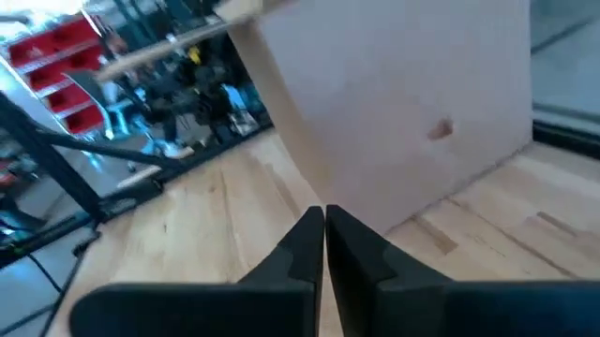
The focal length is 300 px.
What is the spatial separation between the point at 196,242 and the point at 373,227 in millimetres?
295

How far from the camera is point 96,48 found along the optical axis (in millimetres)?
3445

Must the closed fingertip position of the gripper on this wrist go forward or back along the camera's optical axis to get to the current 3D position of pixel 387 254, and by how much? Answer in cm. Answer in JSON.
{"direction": "back", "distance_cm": 4.0}

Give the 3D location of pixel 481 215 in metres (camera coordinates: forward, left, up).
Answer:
(0.329, -0.198, -0.051)

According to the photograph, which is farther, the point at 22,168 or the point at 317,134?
the point at 22,168

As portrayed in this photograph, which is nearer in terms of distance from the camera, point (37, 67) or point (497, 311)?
point (497, 311)

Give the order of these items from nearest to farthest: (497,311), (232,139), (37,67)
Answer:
(497,311) → (232,139) → (37,67)

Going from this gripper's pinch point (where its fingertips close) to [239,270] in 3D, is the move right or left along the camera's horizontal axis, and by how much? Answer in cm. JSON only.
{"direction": "left", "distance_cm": 8.9}

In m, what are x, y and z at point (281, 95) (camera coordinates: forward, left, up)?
(0.265, 0.015, 0.063)

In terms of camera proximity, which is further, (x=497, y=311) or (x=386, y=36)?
(x=386, y=36)

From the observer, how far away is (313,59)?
23.4 cm

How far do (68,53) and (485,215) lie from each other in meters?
4.408

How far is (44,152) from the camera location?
64.6 centimetres

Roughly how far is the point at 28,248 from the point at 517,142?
1.008 meters

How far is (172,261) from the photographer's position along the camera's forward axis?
1.560 feet

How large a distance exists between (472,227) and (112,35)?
3820mm

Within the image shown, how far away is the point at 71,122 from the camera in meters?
3.546

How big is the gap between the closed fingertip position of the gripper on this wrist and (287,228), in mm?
335

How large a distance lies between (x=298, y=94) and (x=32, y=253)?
0.850 metres

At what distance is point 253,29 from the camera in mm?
223

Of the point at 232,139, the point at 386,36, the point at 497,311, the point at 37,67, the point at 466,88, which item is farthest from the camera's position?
the point at 37,67

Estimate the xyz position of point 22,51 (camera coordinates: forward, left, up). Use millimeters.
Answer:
(3368, 3070, 1317)

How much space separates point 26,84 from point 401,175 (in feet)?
14.930

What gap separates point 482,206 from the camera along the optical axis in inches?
13.32

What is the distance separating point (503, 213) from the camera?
321mm

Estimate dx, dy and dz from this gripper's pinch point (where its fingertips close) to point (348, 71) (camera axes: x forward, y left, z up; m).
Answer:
(0.138, -0.029, 0.098)

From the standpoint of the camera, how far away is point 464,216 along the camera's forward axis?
33.6 cm
